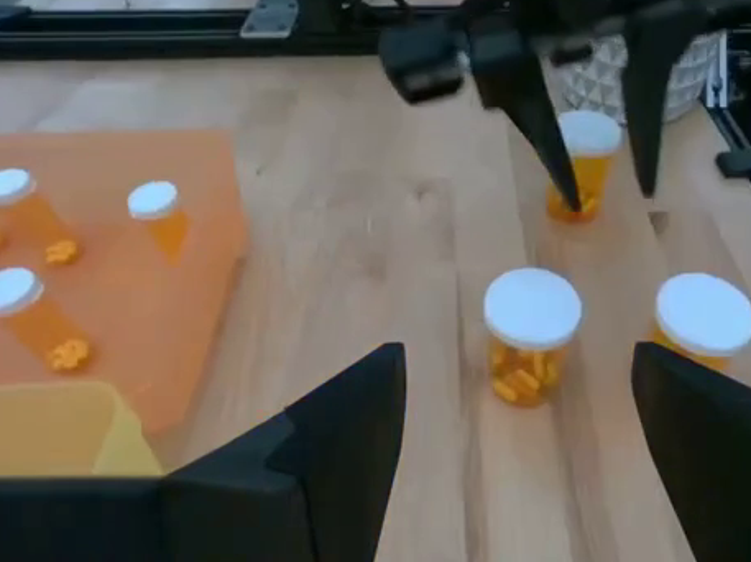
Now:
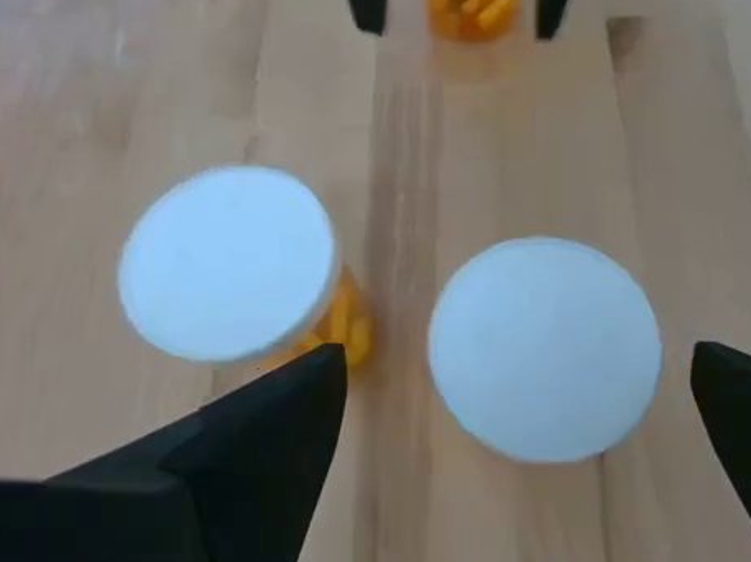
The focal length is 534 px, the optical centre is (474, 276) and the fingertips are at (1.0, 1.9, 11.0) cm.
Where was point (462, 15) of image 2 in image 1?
[571, 208]
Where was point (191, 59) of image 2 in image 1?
[412, 232]
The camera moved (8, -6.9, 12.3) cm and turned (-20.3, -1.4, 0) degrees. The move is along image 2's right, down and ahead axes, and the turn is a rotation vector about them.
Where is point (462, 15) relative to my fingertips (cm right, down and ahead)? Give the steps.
Same point in image 1: (571, 208)
Lens distortion: small
Corrected for the turn = (571, 208) rotated by (20.3, 1.4, 0) degrees = (597, -4)
Disparity in x = 597 - 462 = 135 px
Pixels from centre = 597 - 474 = 123 px
Depth = (focal length × move right - pixels from centre × move ahead) / disparity = (534 × 8 - 123 × 12.3) / 135 = (4272 - 1512.9) / 135 = 2759.1 / 135 = 20.4 cm
Right of the camera = (x - centre x) × depth / focal length = (462 - 474) × 20.4 / 534 = -0.5 cm
Down from the camera = (y - centre y) × depth / focal length = (15 - 276) × 20.4 / 534 = -10.0 cm
From the fingertips = (right, down, depth) - fingertips = (-0.5, -10.0, 20.4) - (1.0, 1.9, 11.0) = (-1.5, -11.9, 9.4) cm
Between the fingers? no
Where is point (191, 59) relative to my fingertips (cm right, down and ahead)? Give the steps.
Same point in image 1: (412, 232)
Lens distortion: small
Corrected for the turn = (412, 232) rotated by (20.3, 1.4, 0) degrees = (420, 27)
Disparity in x = 420 - 191 = 229 px
Pixels from centre = 420 - 474 = -54 px
Depth = (focal length × move right - pixels from centre × move ahead) / disparity = (534 × 8 - (-54) × 12.3) / 229 = (4272 - (-664.2)) / 229 = 4936.2 / 229 = 21.6 cm
Right of the camera = (x - centre x) × depth / focal length = (191 - 474) × 21.6 / 534 = -11.4 cm
Down from the camera = (y - centre y) × depth / focal length = (59 - 276) × 21.6 / 534 = -8.8 cm
From the fingertips = (right, down, depth) - fingertips = (-11.4, -8.8, 21.6) - (1.0, 1.9, 11.0) = (-12.4, -10.7, 10.6) cm
Between the fingers? no
